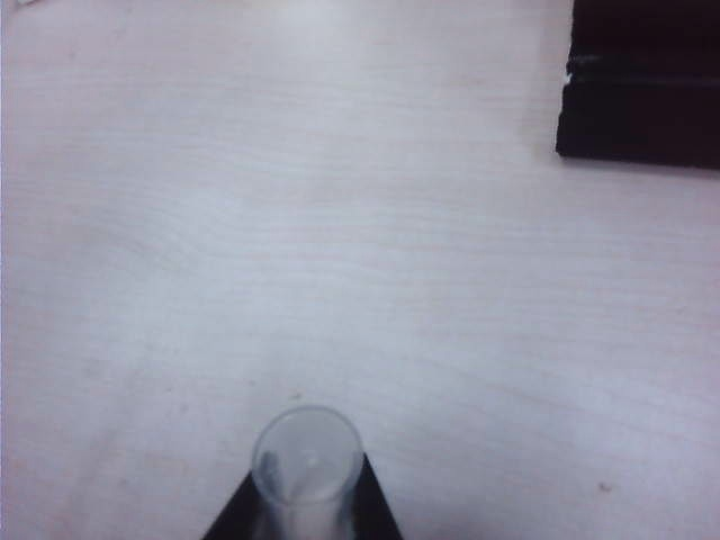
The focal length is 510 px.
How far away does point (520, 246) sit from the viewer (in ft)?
0.450

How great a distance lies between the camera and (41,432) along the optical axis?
0.481ft

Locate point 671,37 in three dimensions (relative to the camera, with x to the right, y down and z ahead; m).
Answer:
(0.069, -0.052, 0.116)

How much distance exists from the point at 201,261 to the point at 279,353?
4.4 cm

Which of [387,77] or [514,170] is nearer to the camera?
[514,170]

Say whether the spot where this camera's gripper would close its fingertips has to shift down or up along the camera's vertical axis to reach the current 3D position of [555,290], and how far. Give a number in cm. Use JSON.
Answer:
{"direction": "up", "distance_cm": 3.2}

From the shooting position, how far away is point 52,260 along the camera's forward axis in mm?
179

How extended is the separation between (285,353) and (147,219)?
76mm

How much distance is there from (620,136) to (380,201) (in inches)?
2.63

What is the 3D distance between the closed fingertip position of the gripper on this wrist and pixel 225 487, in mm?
43

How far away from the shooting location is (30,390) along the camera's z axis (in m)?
0.154

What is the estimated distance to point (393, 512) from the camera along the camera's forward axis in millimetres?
114

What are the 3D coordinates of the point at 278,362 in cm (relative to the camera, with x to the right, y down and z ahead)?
(-2.4, 2.6, 13.9)

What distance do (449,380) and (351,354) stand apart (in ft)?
0.087

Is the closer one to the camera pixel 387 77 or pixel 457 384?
pixel 457 384

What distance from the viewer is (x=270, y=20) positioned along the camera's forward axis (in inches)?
8.45

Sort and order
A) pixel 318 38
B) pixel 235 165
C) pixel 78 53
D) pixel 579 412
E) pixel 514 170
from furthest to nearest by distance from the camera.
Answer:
1. pixel 78 53
2. pixel 318 38
3. pixel 235 165
4. pixel 514 170
5. pixel 579 412

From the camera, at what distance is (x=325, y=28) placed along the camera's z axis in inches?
7.99

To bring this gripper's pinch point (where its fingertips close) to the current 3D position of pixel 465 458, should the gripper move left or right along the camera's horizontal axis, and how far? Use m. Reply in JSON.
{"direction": "right", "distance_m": 0.031}

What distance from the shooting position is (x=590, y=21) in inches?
4.74

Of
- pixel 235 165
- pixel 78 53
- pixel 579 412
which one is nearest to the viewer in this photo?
pixel 579 412

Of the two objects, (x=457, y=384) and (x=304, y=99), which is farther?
(x=304, y=99)

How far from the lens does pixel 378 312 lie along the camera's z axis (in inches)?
5.45

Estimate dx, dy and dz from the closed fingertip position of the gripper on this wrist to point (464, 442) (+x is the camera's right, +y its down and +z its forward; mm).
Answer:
(31, 3, 22)

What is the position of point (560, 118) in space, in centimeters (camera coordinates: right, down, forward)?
(5.1, -3.9, 13.4)

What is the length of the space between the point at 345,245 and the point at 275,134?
0.057m

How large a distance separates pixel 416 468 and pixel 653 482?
49 millimetres
